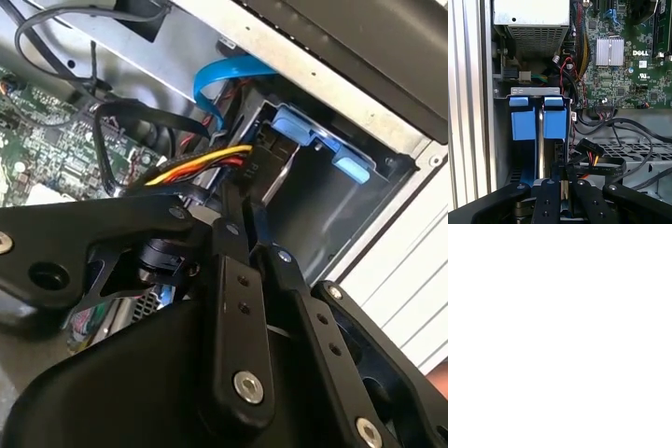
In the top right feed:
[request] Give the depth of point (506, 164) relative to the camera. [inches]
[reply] 9.1 in
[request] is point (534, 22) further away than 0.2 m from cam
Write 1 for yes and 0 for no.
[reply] 0
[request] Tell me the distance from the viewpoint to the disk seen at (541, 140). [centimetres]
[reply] 17.8 cm
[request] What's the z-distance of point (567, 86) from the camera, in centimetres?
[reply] 25.9 cm
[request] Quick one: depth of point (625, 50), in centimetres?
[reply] 31.2 cm
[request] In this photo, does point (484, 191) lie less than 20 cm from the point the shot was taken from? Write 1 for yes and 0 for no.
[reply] 0
